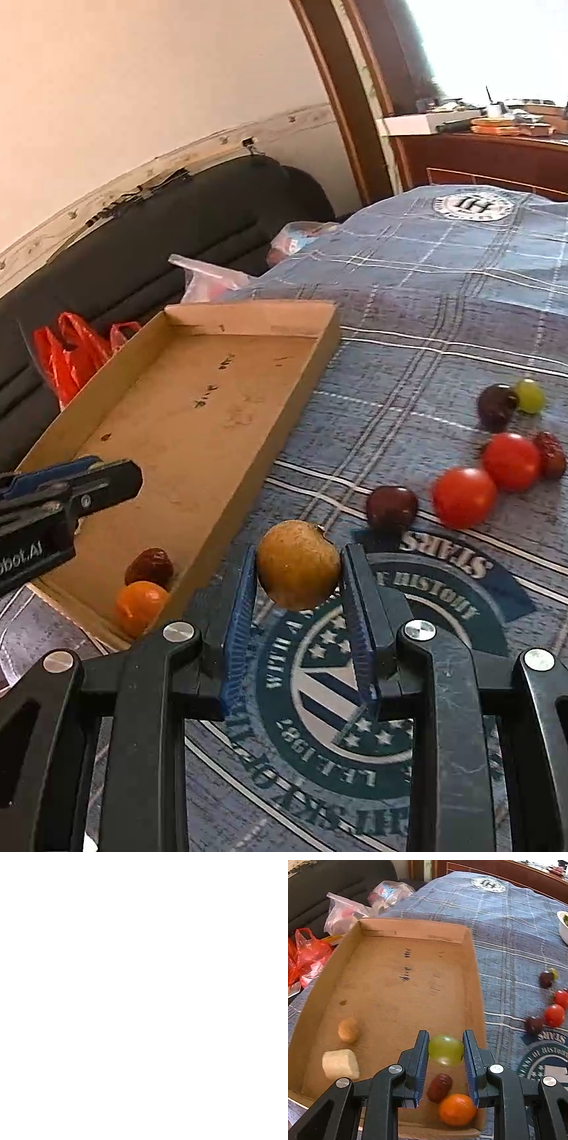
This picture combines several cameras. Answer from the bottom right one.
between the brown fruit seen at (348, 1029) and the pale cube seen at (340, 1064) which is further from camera The brown fruit
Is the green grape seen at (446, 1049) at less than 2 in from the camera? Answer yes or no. No
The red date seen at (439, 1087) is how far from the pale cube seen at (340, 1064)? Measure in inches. Roughly 3.9 in
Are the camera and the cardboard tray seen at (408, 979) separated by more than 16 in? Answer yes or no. No
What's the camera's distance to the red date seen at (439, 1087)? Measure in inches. Roughly 6.1 in
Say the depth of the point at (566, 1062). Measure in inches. Roughly 6.9 in
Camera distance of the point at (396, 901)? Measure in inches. Roughly 32.3 in
